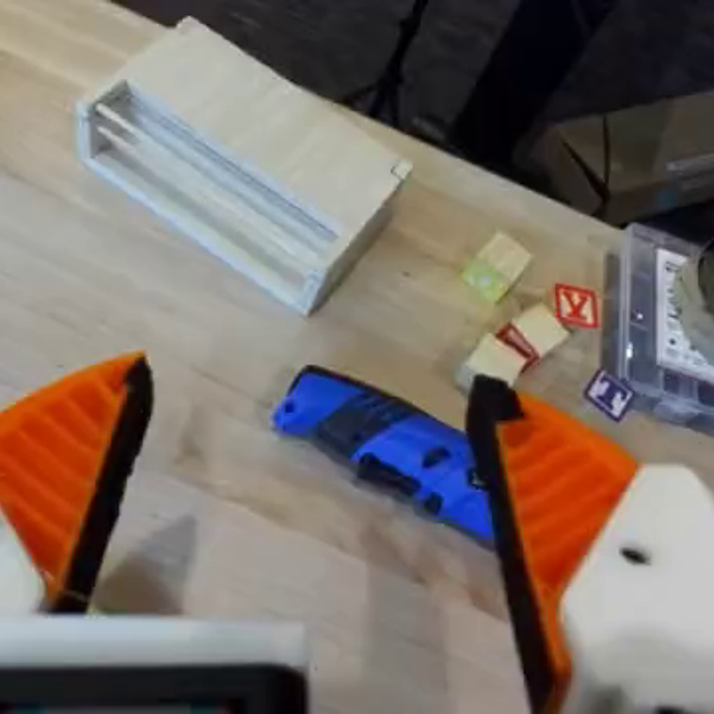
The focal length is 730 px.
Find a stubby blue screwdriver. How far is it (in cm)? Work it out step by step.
Position in the image: (389, 455)
Opposite edges: (379, 487), (420, 410)
Size in the image = √((420 − 379)² + (487 − 410)²) = 87 px
Real size ≈ 4.9 cm
Distance from the camera = focal length × real size / size in the image = 730 × 4.9 / 87 = 41.1 cm
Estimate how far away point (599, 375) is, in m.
0.452
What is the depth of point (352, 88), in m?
1.835
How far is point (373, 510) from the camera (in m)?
0.414
